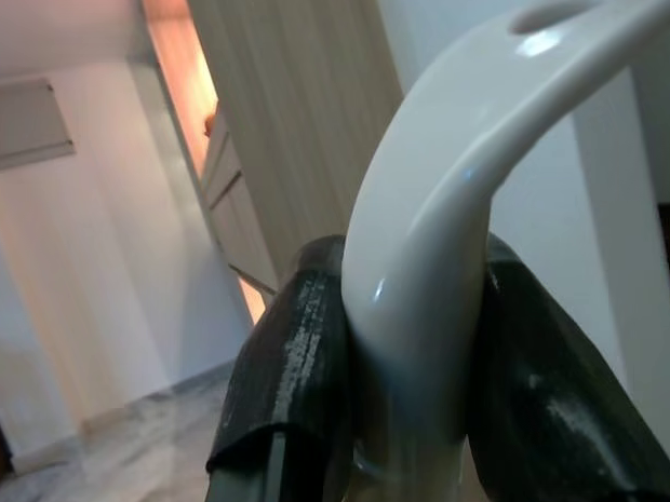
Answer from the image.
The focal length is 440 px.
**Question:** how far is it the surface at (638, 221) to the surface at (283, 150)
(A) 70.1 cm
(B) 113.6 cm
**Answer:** A

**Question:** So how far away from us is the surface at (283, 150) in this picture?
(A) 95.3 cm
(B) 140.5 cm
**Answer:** A

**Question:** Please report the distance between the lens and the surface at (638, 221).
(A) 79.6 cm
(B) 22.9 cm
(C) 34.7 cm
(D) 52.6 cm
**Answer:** A

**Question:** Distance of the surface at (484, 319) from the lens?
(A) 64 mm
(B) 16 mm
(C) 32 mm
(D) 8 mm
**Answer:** A

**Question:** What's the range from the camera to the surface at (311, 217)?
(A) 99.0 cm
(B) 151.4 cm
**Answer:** A

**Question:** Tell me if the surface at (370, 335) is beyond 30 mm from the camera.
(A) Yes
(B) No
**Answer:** A

